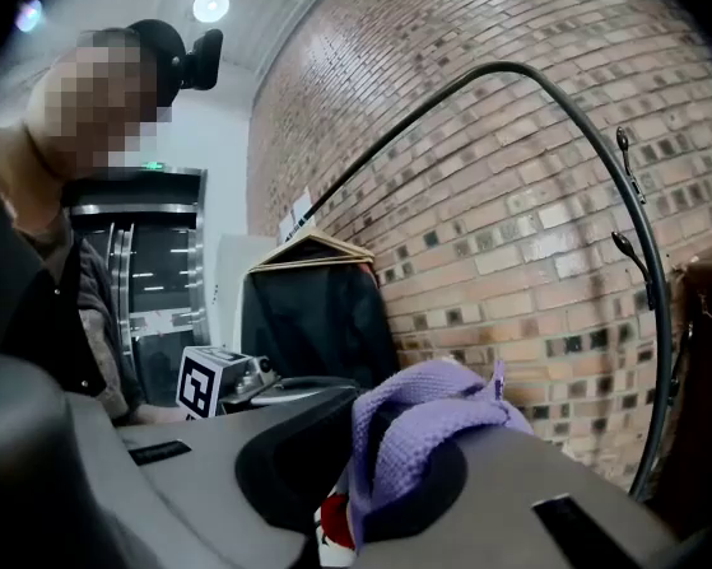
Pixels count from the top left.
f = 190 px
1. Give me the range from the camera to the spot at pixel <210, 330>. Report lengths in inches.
69.4
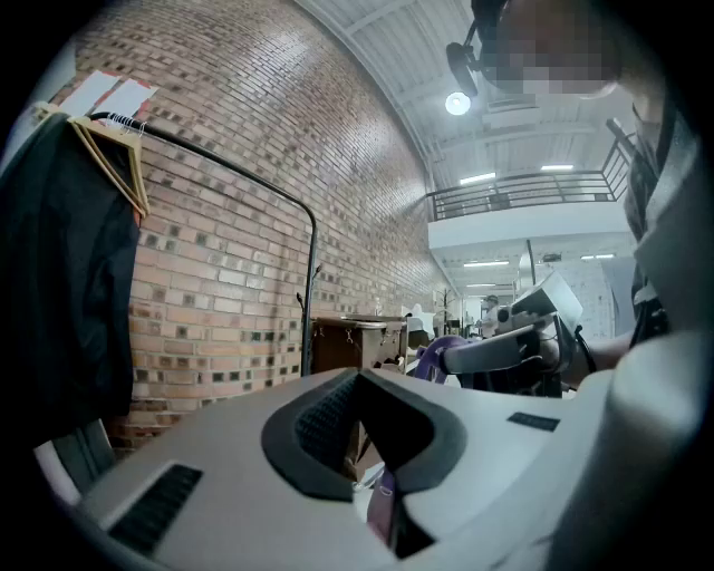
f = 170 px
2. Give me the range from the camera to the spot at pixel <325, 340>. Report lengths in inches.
33.6
